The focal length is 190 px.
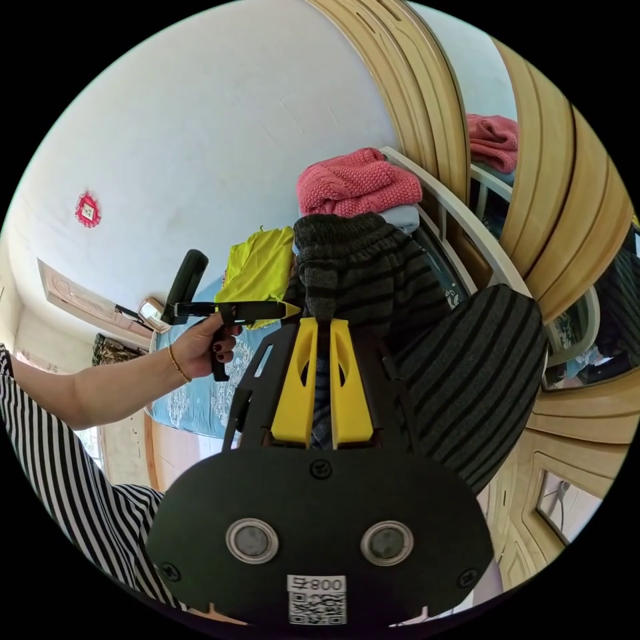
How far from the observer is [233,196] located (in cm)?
69.9

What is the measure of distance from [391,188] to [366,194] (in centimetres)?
6.1

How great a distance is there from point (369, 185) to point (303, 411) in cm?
46.5

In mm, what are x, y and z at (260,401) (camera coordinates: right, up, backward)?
(-24, -30, -68)

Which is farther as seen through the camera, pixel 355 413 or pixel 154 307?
pixel 154 307

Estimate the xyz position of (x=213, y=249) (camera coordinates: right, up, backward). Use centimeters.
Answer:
(-62.0, 43.9, -91.9)

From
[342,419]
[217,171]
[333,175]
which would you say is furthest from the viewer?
[217,171]

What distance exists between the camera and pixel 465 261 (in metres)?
0.45

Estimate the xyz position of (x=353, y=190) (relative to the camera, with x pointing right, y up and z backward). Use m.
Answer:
(0.073, 0.310, -0.360)

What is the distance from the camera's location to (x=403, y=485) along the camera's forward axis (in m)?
0.04

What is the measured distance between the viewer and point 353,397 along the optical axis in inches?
2.83

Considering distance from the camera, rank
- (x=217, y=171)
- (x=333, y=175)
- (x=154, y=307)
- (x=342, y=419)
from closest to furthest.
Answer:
(x=342, y=419) < (x=333, y=175) < (x=217, y=171) < (x=154, y=307)

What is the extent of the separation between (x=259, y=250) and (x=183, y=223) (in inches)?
21.24

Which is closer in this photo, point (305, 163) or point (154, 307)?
point (305, 163)

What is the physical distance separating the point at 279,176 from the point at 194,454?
261.9 centimetres

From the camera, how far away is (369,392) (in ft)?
0.24

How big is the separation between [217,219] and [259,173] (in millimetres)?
320

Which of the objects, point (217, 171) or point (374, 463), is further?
point (217, 171)

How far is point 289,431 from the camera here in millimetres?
60

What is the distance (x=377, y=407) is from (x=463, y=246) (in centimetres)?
60.1

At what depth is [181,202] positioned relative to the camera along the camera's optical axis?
637 millimetres

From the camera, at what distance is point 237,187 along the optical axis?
0.67 metres

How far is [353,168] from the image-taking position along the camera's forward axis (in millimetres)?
348
